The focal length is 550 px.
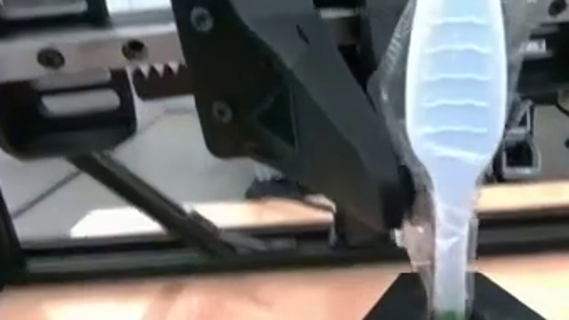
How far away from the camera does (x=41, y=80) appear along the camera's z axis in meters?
0.168

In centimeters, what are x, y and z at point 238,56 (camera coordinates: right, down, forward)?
(-1.0, -2.5, 13.9)

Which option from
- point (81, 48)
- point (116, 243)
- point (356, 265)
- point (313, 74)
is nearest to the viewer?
point (313, 74)

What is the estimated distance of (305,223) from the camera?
1.917 ft

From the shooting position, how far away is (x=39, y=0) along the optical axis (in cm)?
15.8

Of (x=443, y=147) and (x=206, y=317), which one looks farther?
(x=206, y=317)

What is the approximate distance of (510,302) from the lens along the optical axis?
83 mm

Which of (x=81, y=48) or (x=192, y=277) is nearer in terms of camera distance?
(x=81, y=48)

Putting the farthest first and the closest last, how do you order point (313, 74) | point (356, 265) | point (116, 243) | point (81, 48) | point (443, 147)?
point (116, 243) > point (356, 265) > point (81, 48) > point (313, 74) > point (443, 147)

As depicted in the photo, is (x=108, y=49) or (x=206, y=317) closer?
(x=108, y=49)

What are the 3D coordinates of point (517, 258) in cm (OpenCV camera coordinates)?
(22.4, 9.5, 49.2)

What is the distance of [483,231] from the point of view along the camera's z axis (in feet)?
1.707

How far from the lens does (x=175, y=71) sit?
0.165 meters

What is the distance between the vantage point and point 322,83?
0.109m

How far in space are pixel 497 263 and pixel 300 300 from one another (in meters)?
0.190

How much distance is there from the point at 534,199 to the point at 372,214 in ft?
1.862

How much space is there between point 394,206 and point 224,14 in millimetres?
65

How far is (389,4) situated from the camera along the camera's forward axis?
0.412ft

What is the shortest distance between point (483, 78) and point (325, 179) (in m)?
0.041

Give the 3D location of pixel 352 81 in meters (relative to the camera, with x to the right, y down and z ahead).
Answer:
(0.014, -0.015, 0.109)

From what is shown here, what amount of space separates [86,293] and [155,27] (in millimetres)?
458

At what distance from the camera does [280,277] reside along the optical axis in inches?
20.91

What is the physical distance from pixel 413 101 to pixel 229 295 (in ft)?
1.478
